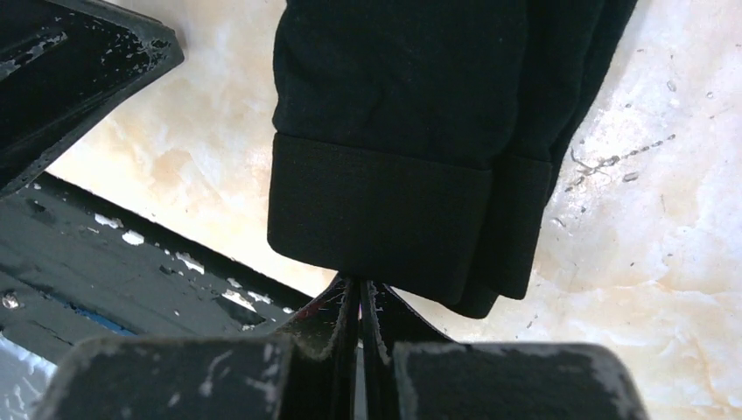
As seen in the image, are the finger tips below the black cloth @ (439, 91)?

yes

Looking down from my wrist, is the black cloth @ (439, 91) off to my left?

no

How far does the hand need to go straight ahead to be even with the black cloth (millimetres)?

5

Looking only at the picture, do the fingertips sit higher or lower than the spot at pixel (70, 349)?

higher

